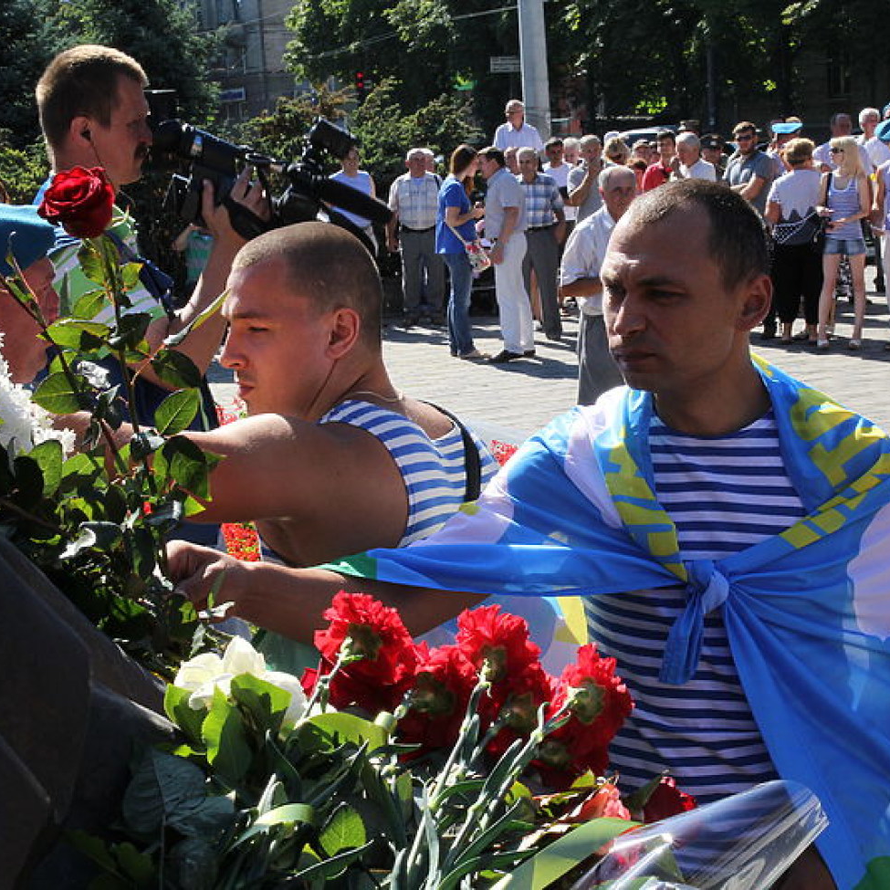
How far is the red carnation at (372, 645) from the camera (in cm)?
175.8
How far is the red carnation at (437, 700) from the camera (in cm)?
173.3
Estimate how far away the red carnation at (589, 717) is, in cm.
181.5
